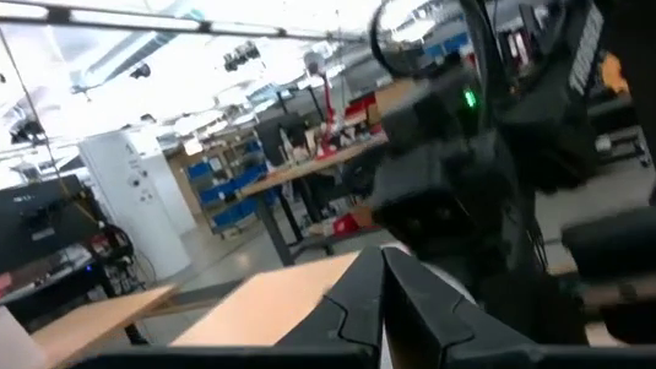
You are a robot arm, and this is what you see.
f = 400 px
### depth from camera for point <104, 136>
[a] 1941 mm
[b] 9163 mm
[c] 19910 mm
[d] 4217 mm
[d] 4217 mm

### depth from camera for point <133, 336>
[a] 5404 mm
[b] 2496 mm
[b] 2496 mm

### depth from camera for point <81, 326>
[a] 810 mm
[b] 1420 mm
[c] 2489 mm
[b] 1420 mm

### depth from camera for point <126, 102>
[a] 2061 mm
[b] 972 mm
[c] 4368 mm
[c] 4368 mm

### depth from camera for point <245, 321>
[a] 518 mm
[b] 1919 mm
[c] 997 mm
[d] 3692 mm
[c] 997 mm

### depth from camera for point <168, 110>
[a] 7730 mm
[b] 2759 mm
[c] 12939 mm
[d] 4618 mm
[d] 4618 mm

